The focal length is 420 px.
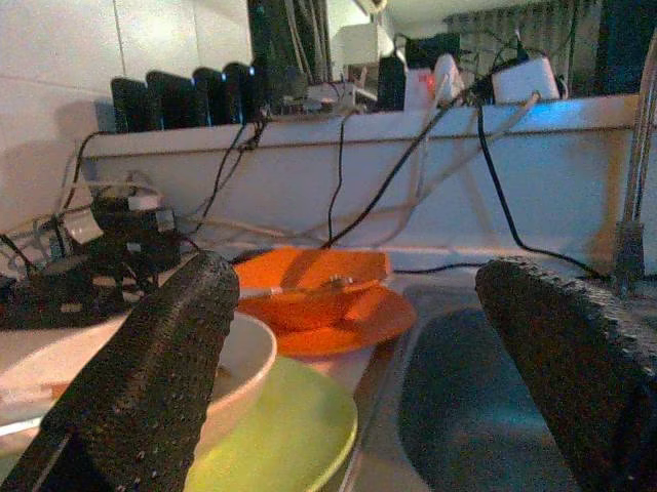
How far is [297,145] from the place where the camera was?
639 mm

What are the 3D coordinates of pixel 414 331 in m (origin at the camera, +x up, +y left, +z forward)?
(-0.095, -0.092, 0.456)

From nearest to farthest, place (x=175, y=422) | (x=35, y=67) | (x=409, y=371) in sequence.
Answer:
(x=175, y=422) < (x=409, y=371) < (x=35, y=67)

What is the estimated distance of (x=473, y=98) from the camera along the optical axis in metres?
0.551

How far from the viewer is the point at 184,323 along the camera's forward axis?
0.243ft

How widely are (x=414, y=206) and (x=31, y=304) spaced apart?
1.703 feet

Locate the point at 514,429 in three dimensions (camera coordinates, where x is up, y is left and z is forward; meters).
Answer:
(-0.230, -0.230, 0.512)

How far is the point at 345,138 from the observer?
23.77 inches

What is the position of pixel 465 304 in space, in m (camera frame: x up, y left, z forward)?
(-0.073, -0.168, 0.512)

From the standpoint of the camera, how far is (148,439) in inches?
2.43

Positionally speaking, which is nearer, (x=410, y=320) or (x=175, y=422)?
(x=175, y=422)

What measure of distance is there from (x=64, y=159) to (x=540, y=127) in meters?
0.800

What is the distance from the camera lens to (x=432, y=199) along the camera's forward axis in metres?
0.597

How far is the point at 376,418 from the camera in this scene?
1.001ft

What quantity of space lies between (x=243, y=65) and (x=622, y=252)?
2.079 ft

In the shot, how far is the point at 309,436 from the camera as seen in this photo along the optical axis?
10.70 inches

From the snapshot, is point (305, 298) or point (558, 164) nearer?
point (305, 298)

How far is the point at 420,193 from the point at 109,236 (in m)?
0.498

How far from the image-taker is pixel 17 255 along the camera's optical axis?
0.672 m

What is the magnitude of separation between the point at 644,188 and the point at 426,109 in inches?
11.77

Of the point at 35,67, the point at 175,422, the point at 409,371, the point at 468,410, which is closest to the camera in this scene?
the point at 175,422

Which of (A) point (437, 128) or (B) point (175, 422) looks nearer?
(B) point (175, 422)

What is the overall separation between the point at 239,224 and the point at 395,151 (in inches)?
11.56
